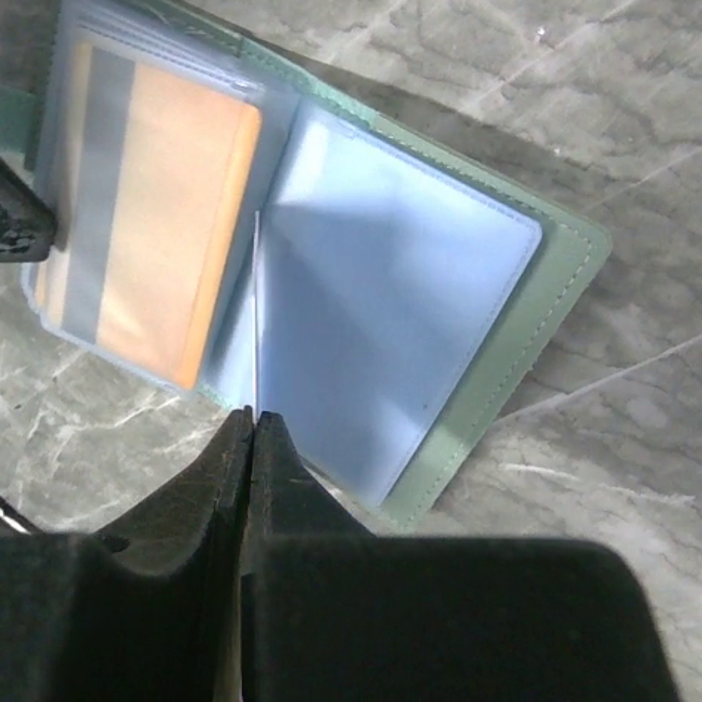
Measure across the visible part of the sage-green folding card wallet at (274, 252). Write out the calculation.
Real size ≈ 14.3 cm
Endpoints: (40, 126), (516, 384)
Size in the image = √((516 - 40)² + (384 - 126)²) = 541 px
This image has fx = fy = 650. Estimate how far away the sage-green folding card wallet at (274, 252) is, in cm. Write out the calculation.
Depth = focal length · real size / size in the image = 650 · 14.3 / 541 = 17.2 cm
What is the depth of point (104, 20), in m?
0.158
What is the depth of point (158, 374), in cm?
19.5
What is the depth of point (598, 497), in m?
0.173
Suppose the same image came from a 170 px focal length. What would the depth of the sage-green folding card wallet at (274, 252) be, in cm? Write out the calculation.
Depth = focal length · real size / size in the image = 170 · 14.3 / 541 = 4.5 cm
